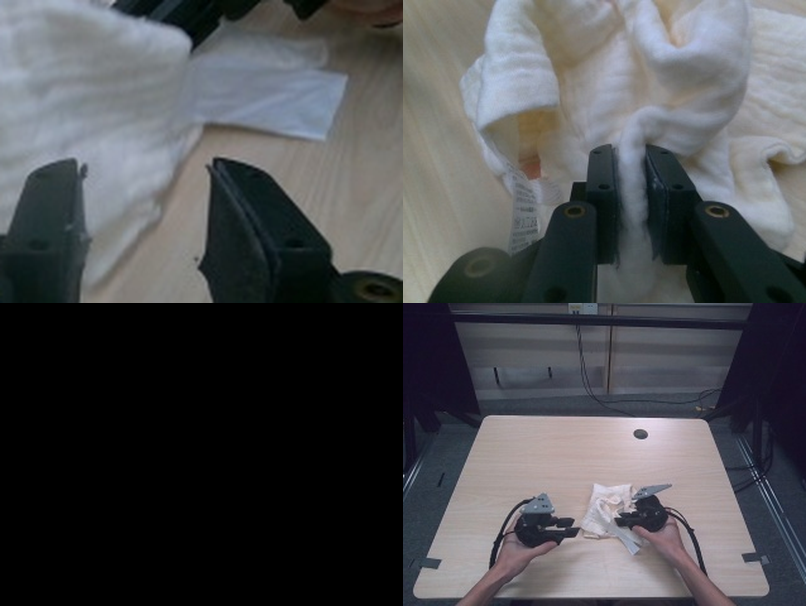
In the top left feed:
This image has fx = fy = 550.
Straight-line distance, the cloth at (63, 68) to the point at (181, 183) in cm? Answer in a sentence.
A string stretched from the cloth at (63, 68) to the point at (181, 183) would measure 6.5 cm.
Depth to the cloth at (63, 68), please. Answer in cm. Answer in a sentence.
In this image, the depth of the cloth at (63, 68) is roughly 17.7 cm.
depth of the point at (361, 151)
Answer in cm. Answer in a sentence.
The distance between the camera and the point at (361, 151) comes out to 25.7 cm.
